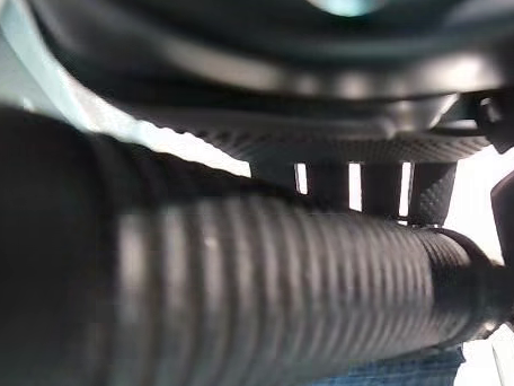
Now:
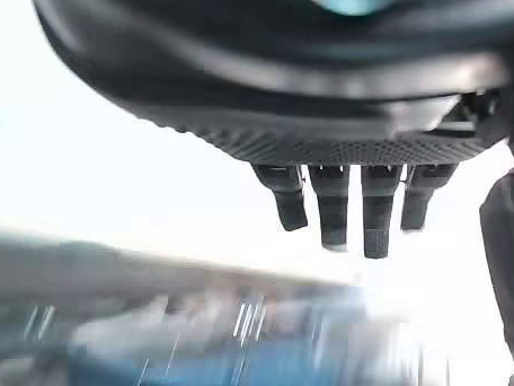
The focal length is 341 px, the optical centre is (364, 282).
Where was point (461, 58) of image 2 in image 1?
on the gripper
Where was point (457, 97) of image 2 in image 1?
on the gripper
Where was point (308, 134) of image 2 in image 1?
on the gripper
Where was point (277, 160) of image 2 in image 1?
on the gripper
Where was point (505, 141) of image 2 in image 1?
on the gripper
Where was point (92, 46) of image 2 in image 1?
on the gripper
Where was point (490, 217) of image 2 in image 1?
on the gripper
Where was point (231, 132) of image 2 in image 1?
on the gripper
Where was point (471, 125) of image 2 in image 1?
on the gripper
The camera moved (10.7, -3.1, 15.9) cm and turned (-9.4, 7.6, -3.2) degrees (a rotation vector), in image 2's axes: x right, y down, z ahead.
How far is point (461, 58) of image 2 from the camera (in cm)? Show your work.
In image 1: it moves with the camera, so can't triangulate
Depth ≈ 4.5 cm
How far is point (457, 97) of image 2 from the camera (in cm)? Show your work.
In image 1: it moves with the camera, so can't triangulate
Depth ≈ 5.5 cm
